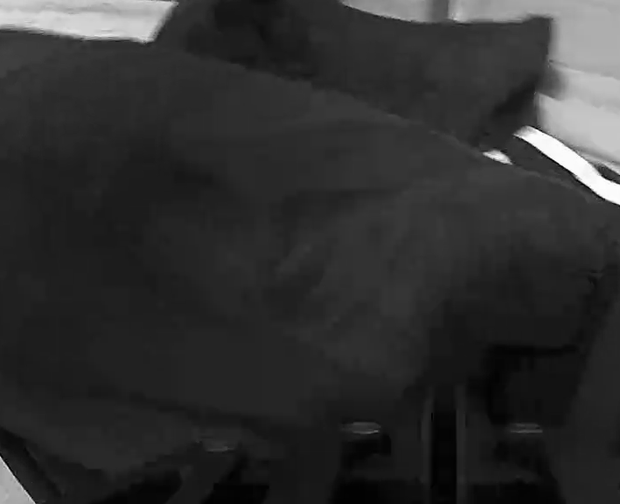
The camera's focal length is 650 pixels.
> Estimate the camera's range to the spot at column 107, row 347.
Roughly 156 millimeters from the viewpoint.
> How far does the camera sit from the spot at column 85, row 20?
Approximately 415 millimeters.
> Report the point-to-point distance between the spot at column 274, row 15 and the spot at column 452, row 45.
approx 89 millimeters
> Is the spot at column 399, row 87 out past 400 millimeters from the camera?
Nope
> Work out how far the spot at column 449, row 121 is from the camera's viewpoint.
Somewhere near 238 millimeters.
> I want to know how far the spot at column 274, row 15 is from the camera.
Around 306 millimeters.
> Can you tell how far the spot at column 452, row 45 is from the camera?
It's roughly 278 millimeters from the lens.
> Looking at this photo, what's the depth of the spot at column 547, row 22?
It's roughly 257 millimeters from the lens.
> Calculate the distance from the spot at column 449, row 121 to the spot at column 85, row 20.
Straight line: 295 millimeters.
